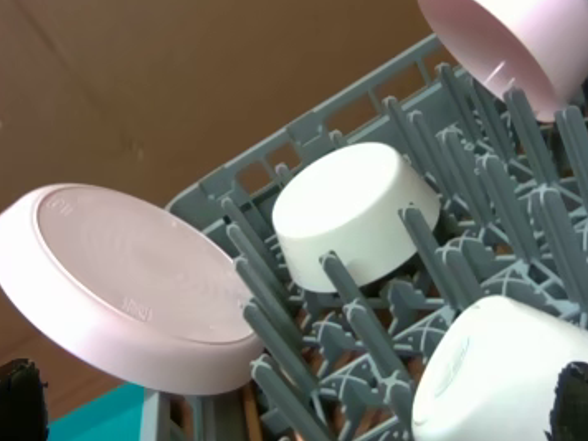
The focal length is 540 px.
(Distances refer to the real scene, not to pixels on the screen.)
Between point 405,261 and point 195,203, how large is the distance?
0.725 feet

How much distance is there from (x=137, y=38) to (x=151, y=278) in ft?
1.094

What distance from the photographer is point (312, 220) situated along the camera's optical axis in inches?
13.66

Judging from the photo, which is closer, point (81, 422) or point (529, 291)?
point (529, 291)

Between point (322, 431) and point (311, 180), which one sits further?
point (311, 180)

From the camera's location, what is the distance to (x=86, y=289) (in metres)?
0.269

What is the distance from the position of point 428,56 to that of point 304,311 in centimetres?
25.6

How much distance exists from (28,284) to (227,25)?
0.381 meters

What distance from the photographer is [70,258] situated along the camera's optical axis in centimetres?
28.4

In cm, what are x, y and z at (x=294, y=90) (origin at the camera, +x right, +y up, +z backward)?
(0.1, 14.6, -59.5)

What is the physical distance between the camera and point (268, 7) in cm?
55.2

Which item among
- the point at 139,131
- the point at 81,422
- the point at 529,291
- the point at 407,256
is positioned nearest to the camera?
the point at 529,291

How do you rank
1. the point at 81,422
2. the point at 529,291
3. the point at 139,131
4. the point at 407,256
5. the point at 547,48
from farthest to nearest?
the point at 139,131 → the point at 81,422 → the point at 407,256 → the point at 529,291 → the point at 547,48

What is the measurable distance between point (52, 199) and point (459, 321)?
0.248 metres

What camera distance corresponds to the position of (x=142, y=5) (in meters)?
0.538

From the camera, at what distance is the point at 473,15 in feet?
0.996

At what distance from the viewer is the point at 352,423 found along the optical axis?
0.304 m

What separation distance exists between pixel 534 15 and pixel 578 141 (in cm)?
7.8

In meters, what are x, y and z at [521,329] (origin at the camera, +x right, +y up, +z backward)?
(0.068, -0.033, -0.162)

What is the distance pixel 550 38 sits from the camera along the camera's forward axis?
27.5 centimetres

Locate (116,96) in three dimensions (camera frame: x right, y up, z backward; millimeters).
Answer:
(-192, 135, -576)

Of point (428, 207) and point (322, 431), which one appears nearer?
point (322, 431)

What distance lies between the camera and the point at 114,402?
17.90 inches
